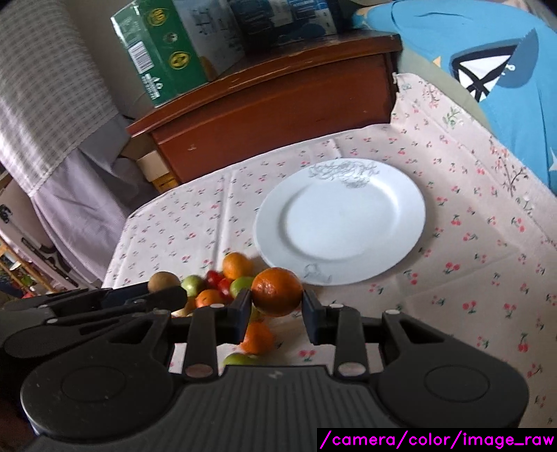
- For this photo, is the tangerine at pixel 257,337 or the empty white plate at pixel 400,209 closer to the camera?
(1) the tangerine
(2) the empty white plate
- (1)
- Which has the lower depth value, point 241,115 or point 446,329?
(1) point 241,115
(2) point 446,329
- (2)
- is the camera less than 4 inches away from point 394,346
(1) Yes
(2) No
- (1)
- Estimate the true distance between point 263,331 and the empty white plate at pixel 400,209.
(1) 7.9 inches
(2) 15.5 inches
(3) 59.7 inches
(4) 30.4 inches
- (1)
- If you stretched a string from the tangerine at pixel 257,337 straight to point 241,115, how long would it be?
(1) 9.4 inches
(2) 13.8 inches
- (2)
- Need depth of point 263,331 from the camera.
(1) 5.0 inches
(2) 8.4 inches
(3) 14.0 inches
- (2)
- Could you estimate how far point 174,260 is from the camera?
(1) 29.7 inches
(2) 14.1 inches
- (2)
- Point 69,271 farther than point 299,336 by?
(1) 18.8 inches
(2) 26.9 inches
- (1)
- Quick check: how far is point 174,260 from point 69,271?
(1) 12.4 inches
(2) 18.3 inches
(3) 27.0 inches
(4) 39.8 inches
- (3)
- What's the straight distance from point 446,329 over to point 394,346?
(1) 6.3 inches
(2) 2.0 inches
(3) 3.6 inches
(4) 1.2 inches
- (1)
